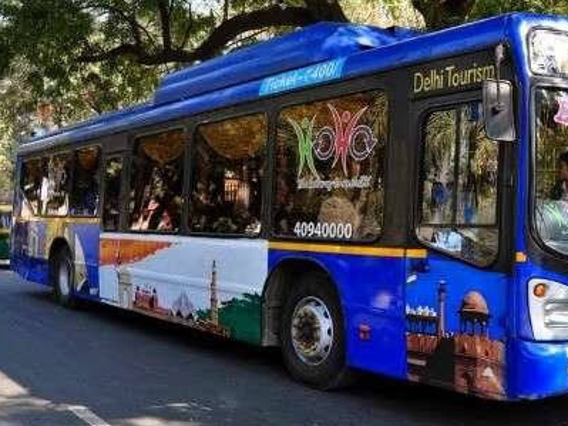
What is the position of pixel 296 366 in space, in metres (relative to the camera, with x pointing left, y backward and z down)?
(-0.12, -7.44, 1.38)

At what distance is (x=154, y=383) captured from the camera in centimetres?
737

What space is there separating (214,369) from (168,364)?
1.82 ft

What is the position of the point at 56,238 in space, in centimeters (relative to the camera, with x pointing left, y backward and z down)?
(366, -1346, 41)

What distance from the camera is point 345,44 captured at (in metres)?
7.45

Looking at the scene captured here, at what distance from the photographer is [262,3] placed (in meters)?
16.6

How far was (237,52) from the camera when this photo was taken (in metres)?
9.02

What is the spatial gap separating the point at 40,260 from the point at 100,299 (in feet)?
10.00

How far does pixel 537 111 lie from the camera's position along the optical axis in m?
5.39

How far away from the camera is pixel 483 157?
559 cm

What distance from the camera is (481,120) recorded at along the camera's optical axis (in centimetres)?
563

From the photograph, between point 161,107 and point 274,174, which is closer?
point 274,174

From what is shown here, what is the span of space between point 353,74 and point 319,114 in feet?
1.81

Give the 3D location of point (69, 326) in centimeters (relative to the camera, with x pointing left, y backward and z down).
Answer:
(280, -1093, 148)

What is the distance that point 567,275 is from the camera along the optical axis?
5292mm

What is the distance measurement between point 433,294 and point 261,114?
2.93 m

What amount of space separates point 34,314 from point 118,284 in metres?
1.95

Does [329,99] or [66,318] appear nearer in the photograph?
[329,99]

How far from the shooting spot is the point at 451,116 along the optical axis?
232 inches

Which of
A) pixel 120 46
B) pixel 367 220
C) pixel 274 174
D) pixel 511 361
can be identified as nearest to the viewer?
pixel 511 361

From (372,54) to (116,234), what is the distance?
5.56m

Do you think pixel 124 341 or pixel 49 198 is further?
pixel 49 198

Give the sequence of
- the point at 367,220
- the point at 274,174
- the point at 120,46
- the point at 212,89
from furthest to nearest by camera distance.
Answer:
the point at 120,46 → the point at 212,89 → the point at 274,174 → the point at 367,220
